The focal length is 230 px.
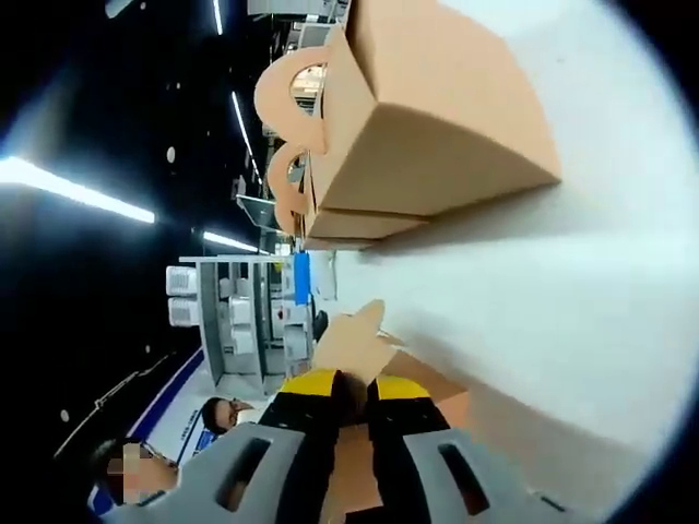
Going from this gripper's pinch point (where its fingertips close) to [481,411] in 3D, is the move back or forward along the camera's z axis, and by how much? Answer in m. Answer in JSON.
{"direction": "back", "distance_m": 0.035}

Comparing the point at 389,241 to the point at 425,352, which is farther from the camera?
the point at 389,241

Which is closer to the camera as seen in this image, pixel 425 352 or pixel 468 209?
pixel 468 209

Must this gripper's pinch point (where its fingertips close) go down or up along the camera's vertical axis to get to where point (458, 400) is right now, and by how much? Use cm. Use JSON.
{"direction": "down", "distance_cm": 1.9}

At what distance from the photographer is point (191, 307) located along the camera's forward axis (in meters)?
1.959

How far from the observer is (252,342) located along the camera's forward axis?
2.086m

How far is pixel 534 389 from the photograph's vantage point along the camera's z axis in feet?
0.210

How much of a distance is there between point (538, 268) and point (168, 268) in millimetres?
2741

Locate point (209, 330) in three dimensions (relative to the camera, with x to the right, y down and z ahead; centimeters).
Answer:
(-159.2, 72.3, 209.3)

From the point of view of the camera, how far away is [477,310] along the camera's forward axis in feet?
0.349

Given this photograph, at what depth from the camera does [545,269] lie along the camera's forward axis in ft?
0.221

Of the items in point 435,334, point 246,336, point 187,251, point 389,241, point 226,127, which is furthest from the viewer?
point 226,127

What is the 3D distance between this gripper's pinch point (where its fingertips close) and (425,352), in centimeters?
4.9

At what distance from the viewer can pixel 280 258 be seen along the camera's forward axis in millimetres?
2086

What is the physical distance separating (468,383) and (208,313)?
8.622 feet

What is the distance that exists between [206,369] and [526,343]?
3424 millimetres

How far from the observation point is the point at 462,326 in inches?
4.62

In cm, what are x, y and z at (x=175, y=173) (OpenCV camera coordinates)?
(-250.0, -127.6, 230.7)

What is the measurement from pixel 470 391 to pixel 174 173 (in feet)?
11.839

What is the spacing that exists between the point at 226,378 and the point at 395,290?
3.040 meters

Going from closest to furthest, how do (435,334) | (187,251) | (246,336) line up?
(435,334) → (246,336) → (187,251)

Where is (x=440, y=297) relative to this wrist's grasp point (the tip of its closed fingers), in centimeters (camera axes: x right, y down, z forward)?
(4.4, -3.4, 1.2)

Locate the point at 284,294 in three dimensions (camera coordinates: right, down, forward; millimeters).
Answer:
(-693, 296, 2205)

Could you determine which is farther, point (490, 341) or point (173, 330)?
point (173, 330)

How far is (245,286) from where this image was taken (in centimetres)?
313.2

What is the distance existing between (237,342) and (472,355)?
247.9 centimetres

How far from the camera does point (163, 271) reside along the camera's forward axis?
2.319m
